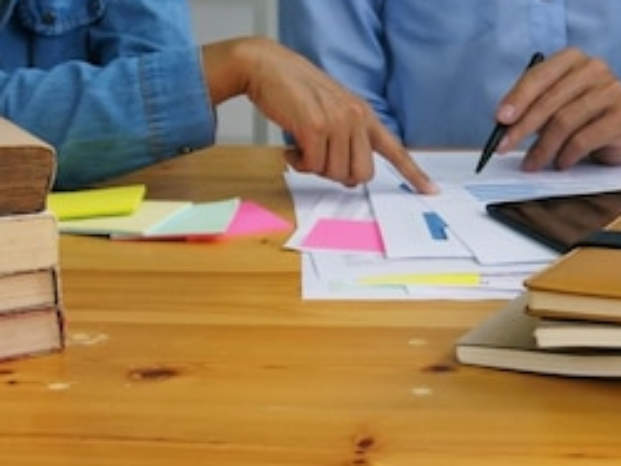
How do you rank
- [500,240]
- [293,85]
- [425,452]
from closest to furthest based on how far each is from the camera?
[425,452] → [500,240] → [293,85]

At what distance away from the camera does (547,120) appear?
1443mm

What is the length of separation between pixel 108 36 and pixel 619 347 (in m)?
0.88

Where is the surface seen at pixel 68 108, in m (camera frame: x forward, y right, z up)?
(1.39, -0.21, 0.11)

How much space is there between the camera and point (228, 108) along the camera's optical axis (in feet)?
9.82

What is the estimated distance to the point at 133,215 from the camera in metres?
1.28

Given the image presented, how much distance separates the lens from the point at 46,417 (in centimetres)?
87

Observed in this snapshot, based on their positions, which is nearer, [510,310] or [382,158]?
[510,310]

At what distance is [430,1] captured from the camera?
1.95 meters

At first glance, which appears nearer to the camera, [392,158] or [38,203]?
[38,203]

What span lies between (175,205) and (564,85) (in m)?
0.40

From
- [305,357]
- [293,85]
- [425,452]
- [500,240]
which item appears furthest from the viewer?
[293,85]

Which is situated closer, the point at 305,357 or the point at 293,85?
the point at 305,357

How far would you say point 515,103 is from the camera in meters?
1.45

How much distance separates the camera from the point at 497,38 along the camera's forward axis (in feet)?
6.36

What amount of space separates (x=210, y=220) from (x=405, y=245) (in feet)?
0.57

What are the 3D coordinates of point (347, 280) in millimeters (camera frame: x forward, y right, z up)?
(1110, 27, -34)

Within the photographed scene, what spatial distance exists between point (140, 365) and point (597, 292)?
283 millimetres

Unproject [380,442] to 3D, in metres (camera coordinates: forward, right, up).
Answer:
(0.83, 0.04, -0.11)

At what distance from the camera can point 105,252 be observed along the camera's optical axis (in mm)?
1193

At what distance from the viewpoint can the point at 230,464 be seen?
801 mm

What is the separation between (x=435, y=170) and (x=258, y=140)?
1.08 m

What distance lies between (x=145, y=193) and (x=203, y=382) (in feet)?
1.58
